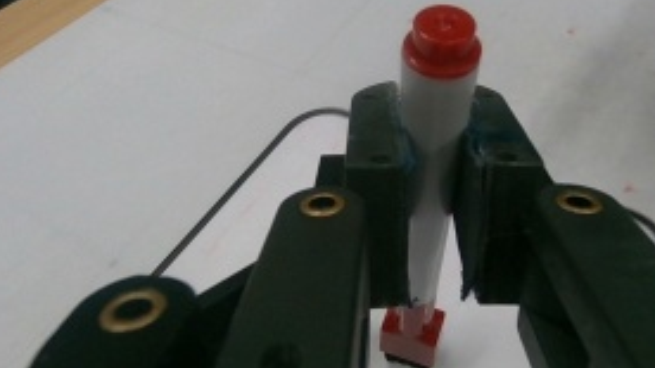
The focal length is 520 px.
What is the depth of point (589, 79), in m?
0.24
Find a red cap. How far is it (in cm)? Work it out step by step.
Pixel: (440, 43)
Opposite edges: (404, 41), (478, 41)
Size in the image = 478 - 404 = 74 px
True size ≈ 1.2 cm
Distance from the camera = focal length × true size / size in the image = 520 × 1.2 / 74 = 8.4 cm
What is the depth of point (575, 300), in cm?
6.4
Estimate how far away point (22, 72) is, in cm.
27.1
